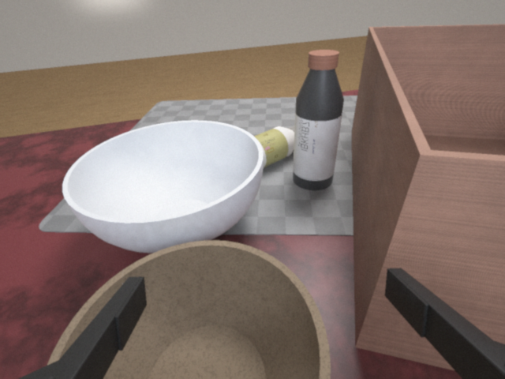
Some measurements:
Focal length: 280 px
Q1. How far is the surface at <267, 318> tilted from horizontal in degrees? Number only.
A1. 59

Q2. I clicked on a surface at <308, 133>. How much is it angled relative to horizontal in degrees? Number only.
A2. 90

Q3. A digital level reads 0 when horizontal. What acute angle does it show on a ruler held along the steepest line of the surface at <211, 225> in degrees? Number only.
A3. 80

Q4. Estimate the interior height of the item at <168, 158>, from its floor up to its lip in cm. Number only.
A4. 7.8

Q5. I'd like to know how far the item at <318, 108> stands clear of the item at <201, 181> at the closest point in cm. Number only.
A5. 5.4

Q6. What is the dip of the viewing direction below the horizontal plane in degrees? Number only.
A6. 36

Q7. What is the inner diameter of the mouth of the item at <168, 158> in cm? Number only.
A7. 17.7

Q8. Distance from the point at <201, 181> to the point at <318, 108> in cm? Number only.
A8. 16.5

